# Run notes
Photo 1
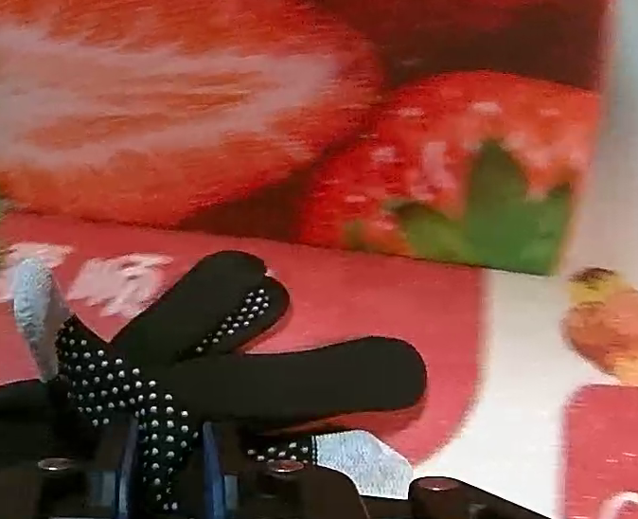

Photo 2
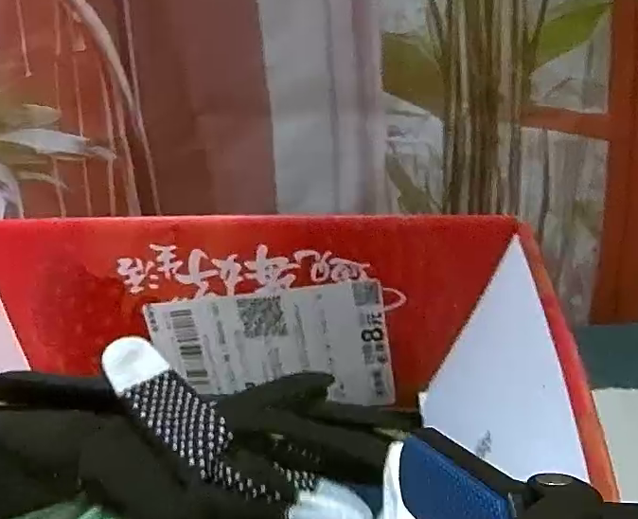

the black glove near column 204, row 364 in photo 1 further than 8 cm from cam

yes

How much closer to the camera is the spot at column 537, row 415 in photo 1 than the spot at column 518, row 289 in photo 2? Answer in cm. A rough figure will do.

12 cm

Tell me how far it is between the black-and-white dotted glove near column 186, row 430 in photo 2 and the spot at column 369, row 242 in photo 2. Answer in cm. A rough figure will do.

15 cm

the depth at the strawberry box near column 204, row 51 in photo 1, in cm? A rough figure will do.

19 cm

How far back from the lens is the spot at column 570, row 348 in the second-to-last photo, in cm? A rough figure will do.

20 cm

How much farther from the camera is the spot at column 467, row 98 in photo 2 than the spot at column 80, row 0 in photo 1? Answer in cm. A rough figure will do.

36 cm

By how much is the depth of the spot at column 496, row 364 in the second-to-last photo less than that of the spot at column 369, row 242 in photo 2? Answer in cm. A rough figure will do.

15 cm

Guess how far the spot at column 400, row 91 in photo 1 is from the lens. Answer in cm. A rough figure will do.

19 cm

